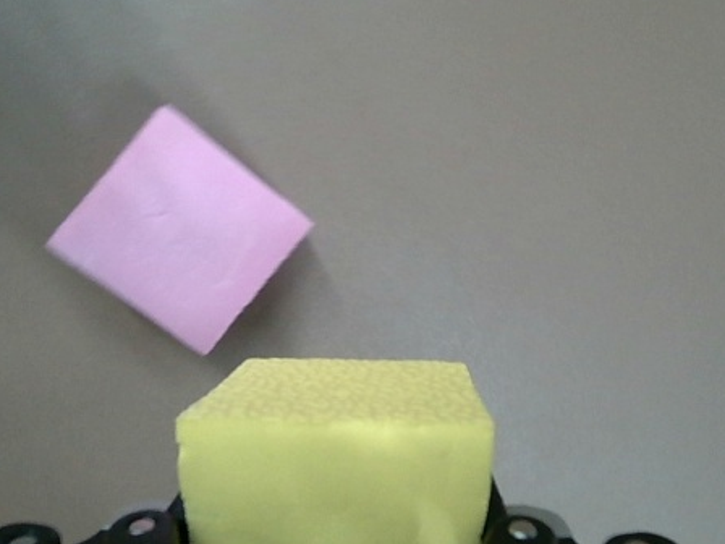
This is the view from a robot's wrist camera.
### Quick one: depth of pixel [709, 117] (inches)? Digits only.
12.0

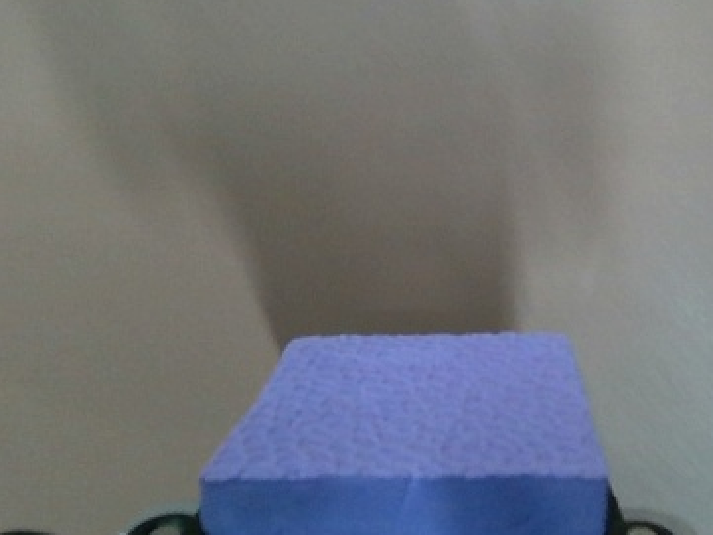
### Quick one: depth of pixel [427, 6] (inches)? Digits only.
7.2

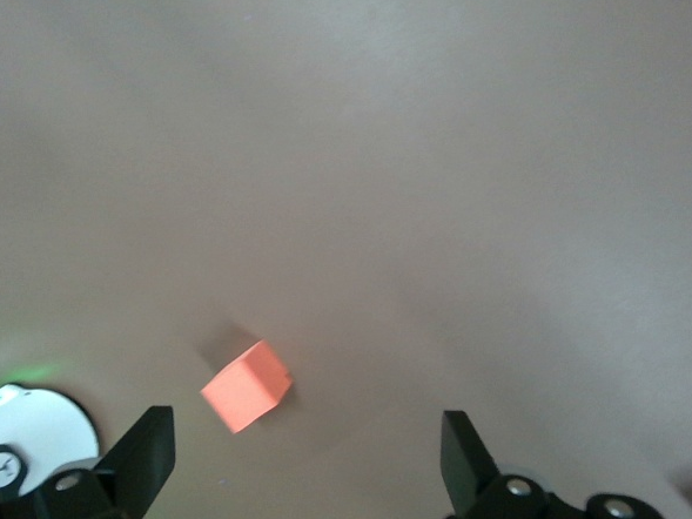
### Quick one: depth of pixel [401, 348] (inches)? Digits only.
19.4

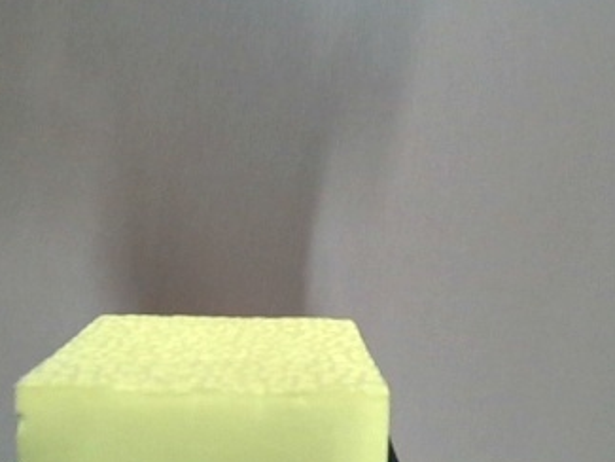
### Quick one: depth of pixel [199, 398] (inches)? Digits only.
4.5

